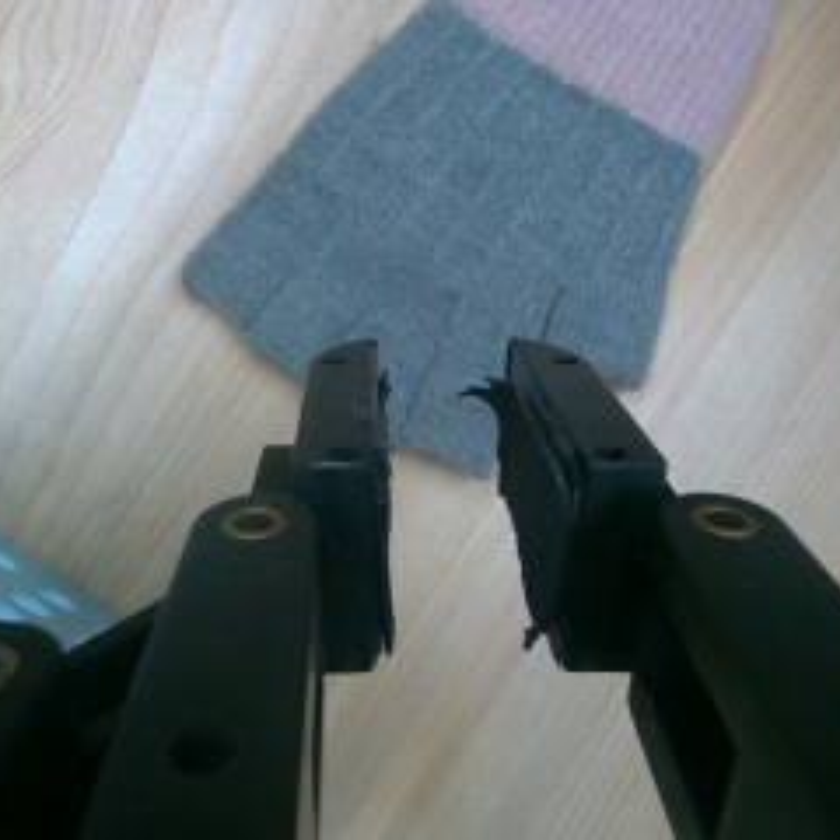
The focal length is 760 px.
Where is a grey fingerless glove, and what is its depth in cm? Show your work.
Pixel: (460, 211)
Opposite edges: (373, 56), (664, 308)
Apparent size = √((664 − 373)² + (308 − 56)²) = 385 px
Physical size ≈ 10.3 cm
Distance from the camera = focal length × physical size ÷ apparent size = 760 × 10.3 ÷ 385 = 20.3 cm
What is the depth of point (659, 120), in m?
0.21
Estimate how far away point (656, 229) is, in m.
0.21
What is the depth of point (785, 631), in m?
0.06
